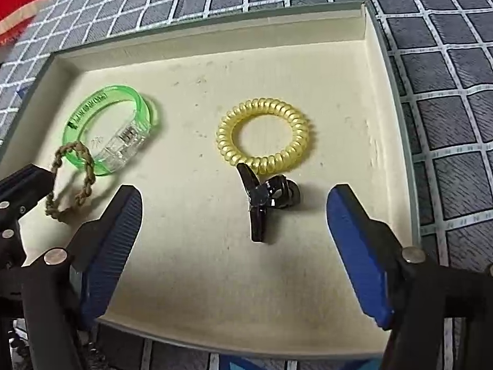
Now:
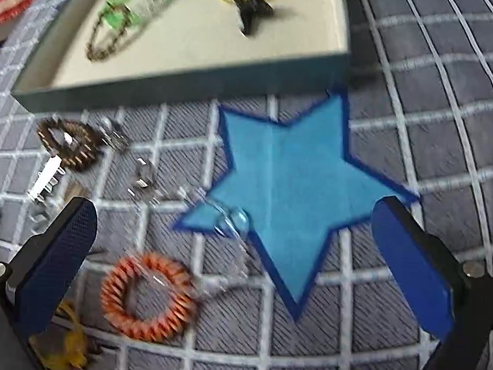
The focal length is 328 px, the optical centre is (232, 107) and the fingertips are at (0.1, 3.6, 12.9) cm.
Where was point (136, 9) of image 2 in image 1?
[103, 154]
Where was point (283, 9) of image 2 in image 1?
[313, 188]
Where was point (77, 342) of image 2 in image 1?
out of view
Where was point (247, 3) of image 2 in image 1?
[260, 189]
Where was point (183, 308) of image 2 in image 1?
out of view
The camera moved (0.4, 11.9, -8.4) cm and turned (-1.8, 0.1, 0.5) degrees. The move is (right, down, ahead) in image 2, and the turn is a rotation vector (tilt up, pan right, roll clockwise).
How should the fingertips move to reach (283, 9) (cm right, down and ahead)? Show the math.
Same point in image 1: (313, 188)
Lens distortion: small
Without the rotation = (313, 188) rotated by (1.8, -0.1, -0.5) degrees = (312, 176)
Parallax in y = 176 - 9 = 167 px
Pixels from centre = 176 - 107 = 69 px
Depth = (focal length * move down - pixels from centre * move ahead) / parallax = (328 * 11.9 - 69 * (-8.4)) / 167 = (3903.2 - (-579.6)) / 167 = 4482.8 / 167 = 26.8 cm
Right of the camera ≈ 4.3 cm
Down from the camera ≈ -8.4 cm
Offset = (right, down, depth) - fingertips = (4.3, -8.4, 26.8) - (0.1, 3.6, 12.9) = (4.2, -12.0, 13.9) cm
Between the fingers? no
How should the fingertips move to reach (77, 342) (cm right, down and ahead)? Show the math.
Same point in image 1: out of view, so can't triangulate
Depth ≈ 14.1 cm
Right of the camera ≈ -9.2 cm
Down from the camera ≈ 13.9 cm
Offset = (right, down, depth) - fingertips = (-9.2, 13.9, 14.1) - (0.1, 3.6, 12.9) = (-9.3, 10.3, 1.2) cm
Between the fingers? no
